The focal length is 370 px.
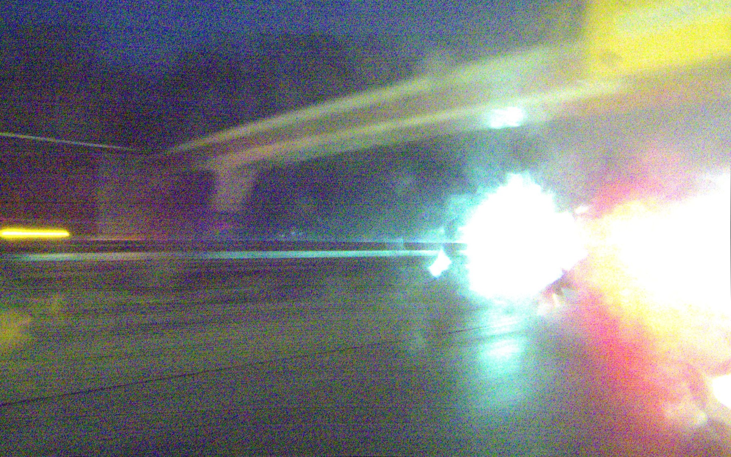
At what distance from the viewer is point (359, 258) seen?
11.1 meters

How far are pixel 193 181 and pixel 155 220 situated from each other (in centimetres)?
2538

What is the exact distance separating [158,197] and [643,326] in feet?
51.2

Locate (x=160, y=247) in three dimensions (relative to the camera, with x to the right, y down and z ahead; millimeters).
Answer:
(-5662, 419, 10235)

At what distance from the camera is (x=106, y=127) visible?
26.1 m

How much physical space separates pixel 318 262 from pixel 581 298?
21.9 ft

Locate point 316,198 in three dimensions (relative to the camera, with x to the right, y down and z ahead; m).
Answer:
(-5.72, -3.43, 41.15)

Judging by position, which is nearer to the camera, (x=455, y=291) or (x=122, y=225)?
(x=455, y=291)

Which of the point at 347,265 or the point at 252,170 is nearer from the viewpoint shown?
the point at 347,265

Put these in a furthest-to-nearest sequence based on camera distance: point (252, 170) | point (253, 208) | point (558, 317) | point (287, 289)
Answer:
point (253, 208) > point (252, 170) > point (287, 289) > point (558, 317)

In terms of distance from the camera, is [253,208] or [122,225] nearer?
[122,225]

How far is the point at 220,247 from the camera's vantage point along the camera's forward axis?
11096mm

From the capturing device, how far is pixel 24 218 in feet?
41.6

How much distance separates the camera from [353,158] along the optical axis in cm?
3233

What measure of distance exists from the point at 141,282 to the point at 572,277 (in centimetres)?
1303

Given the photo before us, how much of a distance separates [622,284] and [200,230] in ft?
88.1

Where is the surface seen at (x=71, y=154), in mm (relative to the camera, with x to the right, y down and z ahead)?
(-10546, -2606, 13292)

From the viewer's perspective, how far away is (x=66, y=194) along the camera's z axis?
13.2 m

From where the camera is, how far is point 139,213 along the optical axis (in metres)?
14.4

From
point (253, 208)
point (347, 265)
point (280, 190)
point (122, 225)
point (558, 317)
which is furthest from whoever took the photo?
point (280, 190)

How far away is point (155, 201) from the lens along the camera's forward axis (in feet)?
48.0

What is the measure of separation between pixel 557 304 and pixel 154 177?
14509mm

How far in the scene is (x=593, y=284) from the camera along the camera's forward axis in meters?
11.2
